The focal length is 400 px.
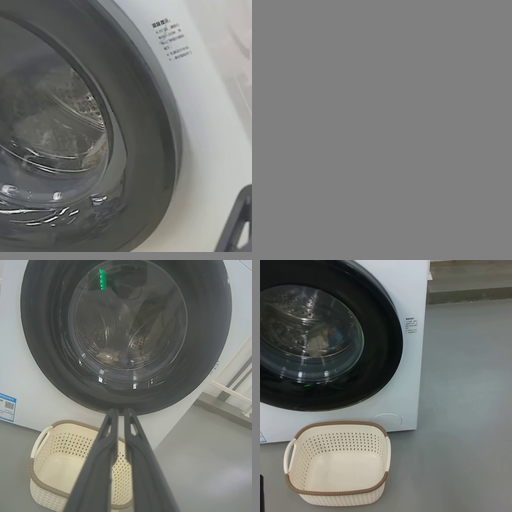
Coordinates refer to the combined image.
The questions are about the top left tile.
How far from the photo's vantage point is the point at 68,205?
64.6cm

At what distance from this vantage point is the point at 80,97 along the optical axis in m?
0.588

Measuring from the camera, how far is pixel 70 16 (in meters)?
0.461

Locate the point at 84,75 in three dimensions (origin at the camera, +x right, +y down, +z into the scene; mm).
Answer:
(-45, -59, 513)

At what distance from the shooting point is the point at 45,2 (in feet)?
1.537

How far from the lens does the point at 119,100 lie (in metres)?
0.502

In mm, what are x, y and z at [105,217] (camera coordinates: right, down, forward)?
(-29, 133, 606)

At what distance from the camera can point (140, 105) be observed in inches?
19.20

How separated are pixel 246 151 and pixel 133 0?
223 millimetres

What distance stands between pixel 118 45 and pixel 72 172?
0.926ft

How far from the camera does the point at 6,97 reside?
643mm

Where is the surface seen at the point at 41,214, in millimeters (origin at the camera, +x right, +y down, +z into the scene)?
(-126, 138, 669)

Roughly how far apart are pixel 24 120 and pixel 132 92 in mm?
235

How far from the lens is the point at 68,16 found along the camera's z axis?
0.463m

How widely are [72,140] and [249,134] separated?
28.1 cm

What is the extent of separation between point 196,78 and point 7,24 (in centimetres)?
23.5

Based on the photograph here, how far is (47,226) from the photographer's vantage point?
0.663m

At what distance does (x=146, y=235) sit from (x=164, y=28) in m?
0.291
